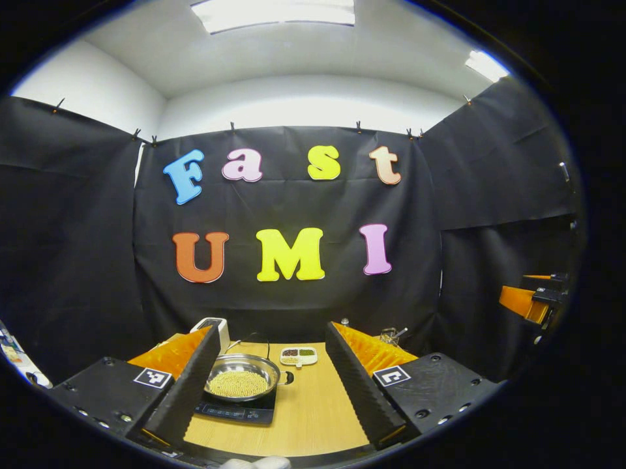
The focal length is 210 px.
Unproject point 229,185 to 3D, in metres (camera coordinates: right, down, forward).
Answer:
(-0.415, -0.286, 0.975)

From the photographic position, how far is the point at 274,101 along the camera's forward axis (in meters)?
1.468

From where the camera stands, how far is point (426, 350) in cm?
93.8

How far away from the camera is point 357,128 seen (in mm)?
1150

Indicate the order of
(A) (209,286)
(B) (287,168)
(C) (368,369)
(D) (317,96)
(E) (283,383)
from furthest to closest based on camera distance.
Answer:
(D) (317,96), (B) (287,168), (A) (209,286), (E) (283,383), (C) (368,369)

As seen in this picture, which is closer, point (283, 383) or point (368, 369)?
point (368, 369)

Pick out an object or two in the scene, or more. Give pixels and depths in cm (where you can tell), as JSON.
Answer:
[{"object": "small divided dish", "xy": [298, 356], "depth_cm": 71.8}, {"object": "induction cooktop", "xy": [235, 412]}]

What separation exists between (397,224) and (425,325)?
672mm

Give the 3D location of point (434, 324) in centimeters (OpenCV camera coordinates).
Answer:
(72.2, 56.1, 93.9)

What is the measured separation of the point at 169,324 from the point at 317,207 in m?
1.068

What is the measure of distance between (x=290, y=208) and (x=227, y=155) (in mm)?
495

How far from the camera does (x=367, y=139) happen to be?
114.4 centimetres

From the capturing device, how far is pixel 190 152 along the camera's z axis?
0.964 meters

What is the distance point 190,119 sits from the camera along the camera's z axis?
136.1 centimetres

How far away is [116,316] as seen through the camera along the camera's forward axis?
608 mm

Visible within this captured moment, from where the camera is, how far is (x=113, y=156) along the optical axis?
0.680 m

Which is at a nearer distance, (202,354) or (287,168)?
(202,354)

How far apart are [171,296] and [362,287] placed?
0.991 meters
